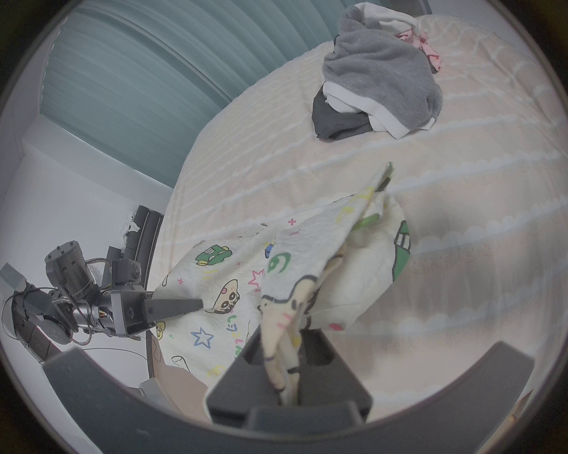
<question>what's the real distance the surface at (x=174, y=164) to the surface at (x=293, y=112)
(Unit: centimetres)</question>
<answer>209.4</answer>
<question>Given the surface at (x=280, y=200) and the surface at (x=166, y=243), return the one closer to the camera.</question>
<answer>surface at (x=280, y=200)</answer>
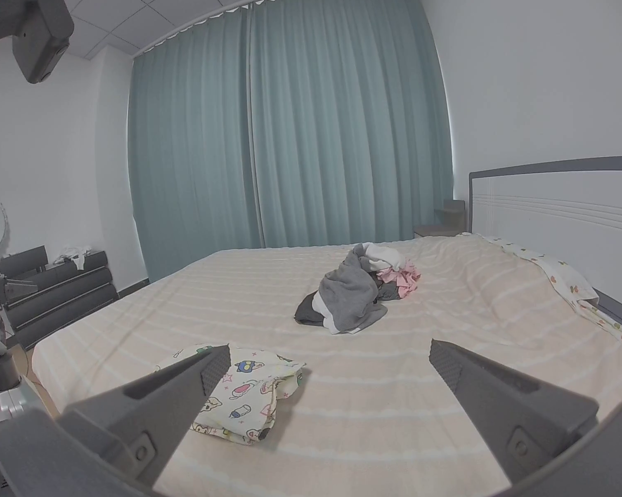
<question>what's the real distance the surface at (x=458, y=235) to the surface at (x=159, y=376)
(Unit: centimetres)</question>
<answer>158.7</answer>
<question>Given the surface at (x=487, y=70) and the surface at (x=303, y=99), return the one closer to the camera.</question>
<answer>surface at (x=487, y=70)</answer>
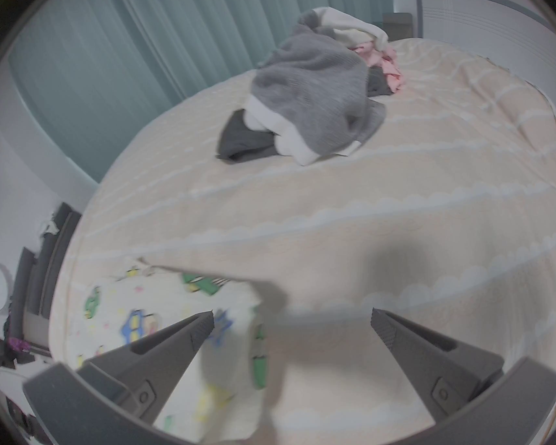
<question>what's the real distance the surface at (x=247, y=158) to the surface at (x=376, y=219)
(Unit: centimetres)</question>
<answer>17.9</answer>
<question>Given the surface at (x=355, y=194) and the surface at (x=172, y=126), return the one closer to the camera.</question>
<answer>surface at (x=355, y=194)</answer>
